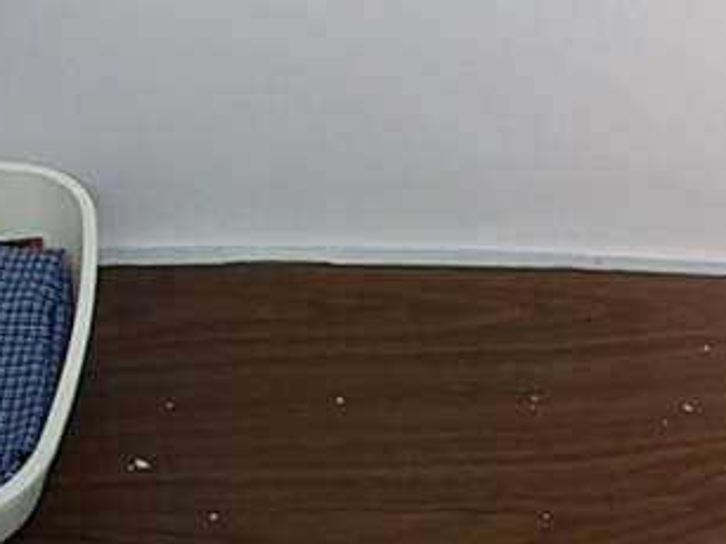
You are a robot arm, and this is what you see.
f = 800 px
distance from the white tub located at (55,412) to pixel (277,348)?
Answer: 19.7 cm
How far does the camera sit from pixel (701,169)?
Answer: 68.2 cm
How far apart, point to point, are pixel (556,386) and pixel (445,223)?
Answer: 17.1 cm
Who is nearer to the camera, the white tub located at (55,412) or pixel (675,372)?
Answer: the white tub located at (55,412)
Report the depth value at pixel (556,386).
Answer: 56.9 cm
Which is closest to the camera between pixel (277,348) and pixel (542,254)?
Answer: pixel (277,348)
How far into the scene is pixel (646,105), counting from the camera?
Answer: 62.2 cm
